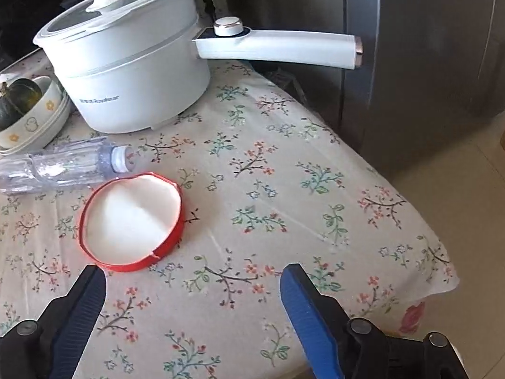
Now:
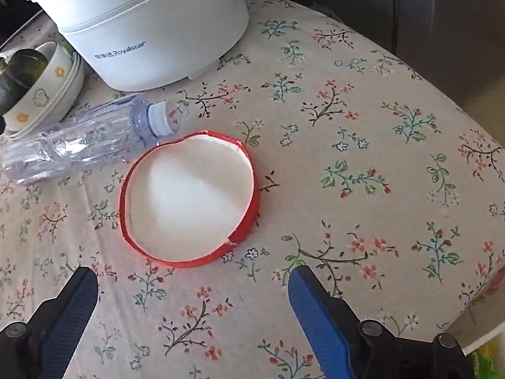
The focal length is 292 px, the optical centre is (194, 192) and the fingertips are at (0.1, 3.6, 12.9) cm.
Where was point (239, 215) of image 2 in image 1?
[163, 237]
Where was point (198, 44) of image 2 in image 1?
[161, 102]
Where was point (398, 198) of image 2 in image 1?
[292, 237]
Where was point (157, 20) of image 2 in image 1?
[130, 80]
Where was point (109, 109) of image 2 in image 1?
[84, 145]
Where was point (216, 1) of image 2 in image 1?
[180, 68]
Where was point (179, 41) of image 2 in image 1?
[147, 99]
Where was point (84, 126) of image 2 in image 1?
[63, 155]
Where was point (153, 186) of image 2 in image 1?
[107, 209]
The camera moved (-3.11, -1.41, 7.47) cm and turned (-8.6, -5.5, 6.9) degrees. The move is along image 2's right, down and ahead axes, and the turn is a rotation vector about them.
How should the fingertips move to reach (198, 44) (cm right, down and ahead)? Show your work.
Match in image 1: (161, 102)
Lens distortion: too large to triangulate
Depth by eye: about 27.1 cm
Right of the camera: about 0.4 cm
Down from the camera: about -15.1 cm
From the fingertips = (right, down, depth) - fingertips = (0.4, -15.1, 27.1) - (0.1, 3.6, 12.9) = (0.3, -18.7, 14.2) cm
Would the fingertips close on that exact spot? no
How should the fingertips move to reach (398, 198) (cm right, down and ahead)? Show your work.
Match in image 1: (292, 237)
Lens distortion: too large to triangulate
Depth by eye: about 17.2 cm
Right of the camera: about 14.6 cm
Down from the camera: about 0.4 cm
From the fingertips = (right, down, depth) - fingertips = (14.6, 0.4, 17.2) - (0.1, 3.6, 12.9) = (14.5, -3.2, 4.3) cm
Would the fingertips close on that exact spot? no
